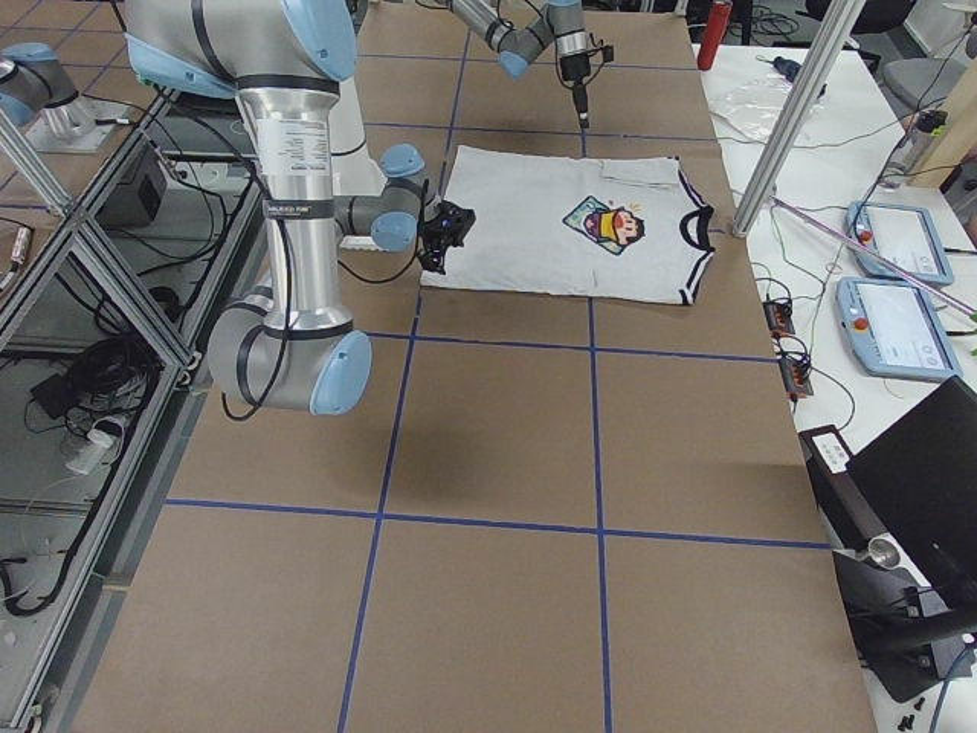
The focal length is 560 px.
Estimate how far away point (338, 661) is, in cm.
88.9
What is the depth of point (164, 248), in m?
2.43
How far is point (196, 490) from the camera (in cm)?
104.7
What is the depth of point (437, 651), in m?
0.90
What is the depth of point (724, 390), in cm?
118.0
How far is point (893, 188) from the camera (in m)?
1.71
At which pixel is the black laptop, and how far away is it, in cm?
(916, 480), 87.8 cm
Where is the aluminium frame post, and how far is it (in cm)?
(837, 23), 101.5 cm
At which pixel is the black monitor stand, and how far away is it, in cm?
(899, 623), 97.5 cm
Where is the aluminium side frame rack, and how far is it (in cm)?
(112, 287), 173.1 cm
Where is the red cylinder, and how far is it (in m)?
(718, 23), 1.969 m
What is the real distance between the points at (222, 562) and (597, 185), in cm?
126.4
